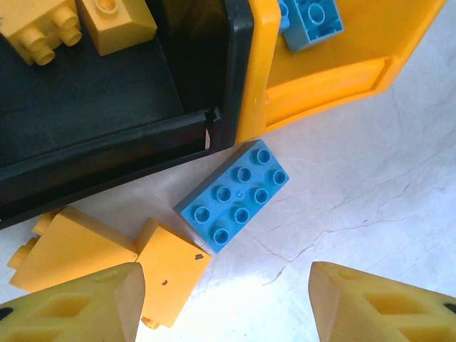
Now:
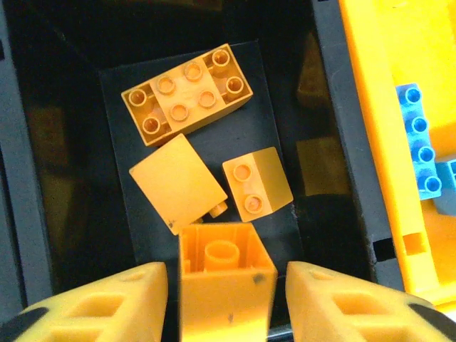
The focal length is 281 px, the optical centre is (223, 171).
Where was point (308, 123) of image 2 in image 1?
out of view
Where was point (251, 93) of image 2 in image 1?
out of view
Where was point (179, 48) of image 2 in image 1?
out of view
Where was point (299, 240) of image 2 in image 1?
[173, 81]
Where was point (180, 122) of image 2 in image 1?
out of view
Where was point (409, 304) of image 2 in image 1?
on the gripper
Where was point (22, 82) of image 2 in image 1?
out of view
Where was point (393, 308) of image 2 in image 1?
on the gripper
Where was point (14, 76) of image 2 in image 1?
out of view
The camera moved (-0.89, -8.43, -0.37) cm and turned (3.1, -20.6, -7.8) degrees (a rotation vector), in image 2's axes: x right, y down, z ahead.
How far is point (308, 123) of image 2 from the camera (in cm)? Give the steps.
In image 1: out of view, so can't triangulate
Estimated depth ≈ 12.0 cm
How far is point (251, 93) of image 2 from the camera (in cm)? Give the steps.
In image 1: out of view, so can't triangulate
Estimated depth ≈ 15.0 cm
